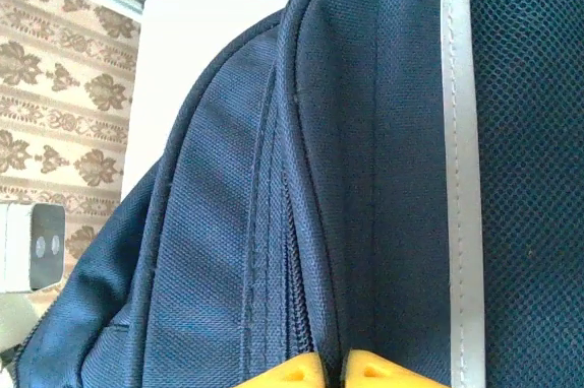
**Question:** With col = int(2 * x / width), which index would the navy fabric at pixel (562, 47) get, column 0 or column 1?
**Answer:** column 1

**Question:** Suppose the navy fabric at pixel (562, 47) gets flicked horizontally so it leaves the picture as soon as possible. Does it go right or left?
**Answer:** right

